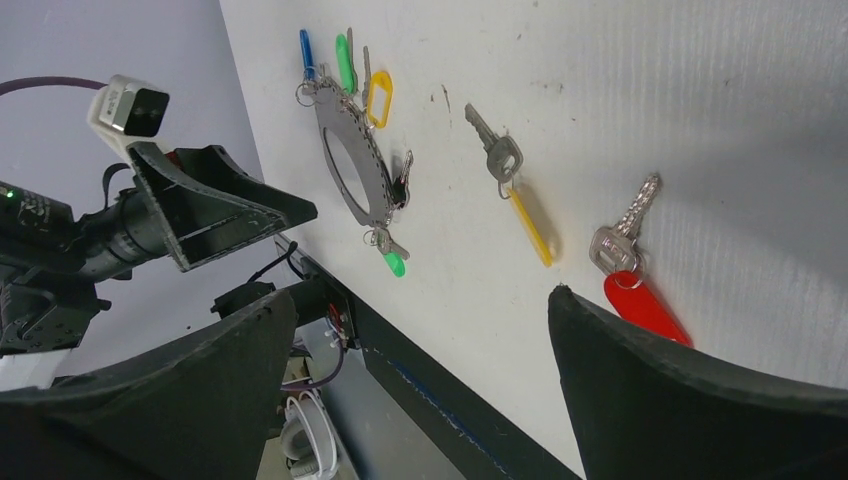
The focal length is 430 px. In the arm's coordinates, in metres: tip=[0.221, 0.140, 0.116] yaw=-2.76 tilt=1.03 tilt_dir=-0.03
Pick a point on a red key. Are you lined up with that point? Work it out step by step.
Red key: at (637, 305)
Going straight down, the gripper lands at: (611, 218)
Error right in the picture ≈ 0.024 m
Error up in the picture ≈ -0.033 m
Picture right, in the arm's axes = (cos(yaw), sin(yaw)) = (cos(-2.76), sin(-2.76)) = (-0.928, -0.372)
Picture up, in the arm's axes = (-sin(yaw), cos(yaw)) = (0.372, -0.928)
Move = error right × picture right + error up × picture up = 0.024 × (-0.928, -0.372) + (-0.033) × (0.372, -0.928) = (-0.035, 0.022) m
Goal = tip + move = (0.221, 0.140) + (-0.035, 0.022) = (0.186, 0.162) m
Length of the move = √((-0.035)² + 0.022²) = 0.041 m
Lined up (within 0.02 m)? 0.041 ≥ 0.02, so no
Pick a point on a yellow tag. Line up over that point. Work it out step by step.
Yellow tag: at (540, 245)
Going straight down, the gripper lands at: (611, 218)
Error right in the picture ≈ -0.034 m
Error up in the picture ≈ -0.029 m
Picture right, in the arm's axes = (cos(yaw), sin(yaw)) = (cos(-2.76), sin(-2.76)) = (-0.928, -0.372)
Picture up, in the arm's axes = (-sin(yaw), cos(yaw)) = (0.372, -0.928)
Move = error right × picture right + error up × picture up = -0.034 × (-0.928, -0.372) + (-0.029) × (0.372, -0.928) = (0.021, 0.040) m
Goal = tip + move = (0.221, 0.140) + (0.021, 0.040) = (0.242, 0.180) m
Length of the move = √(0.021² + 0.040²) = 0.045 m
Lined up to begin with (within 0.02 m)? 0.045 ≥ 0.02, so no
